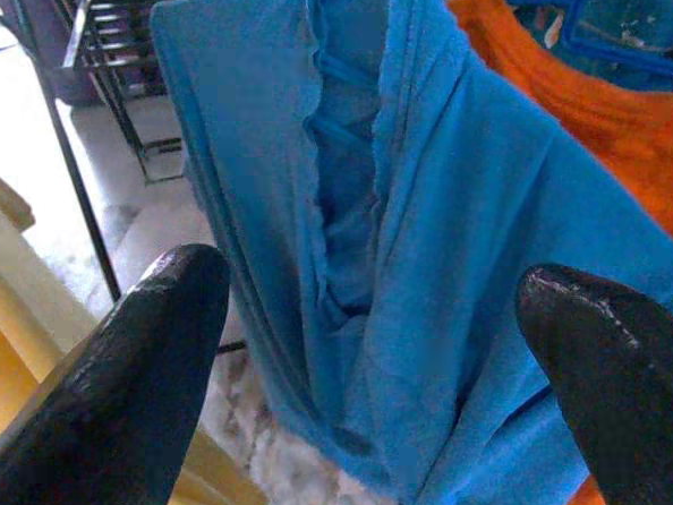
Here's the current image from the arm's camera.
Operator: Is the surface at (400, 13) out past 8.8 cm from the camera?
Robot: Yes
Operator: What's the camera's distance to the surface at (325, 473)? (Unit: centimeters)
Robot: About 79.2 cm from the camera.
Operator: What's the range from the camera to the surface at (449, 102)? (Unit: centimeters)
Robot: I'd estimate 19.8 cm.
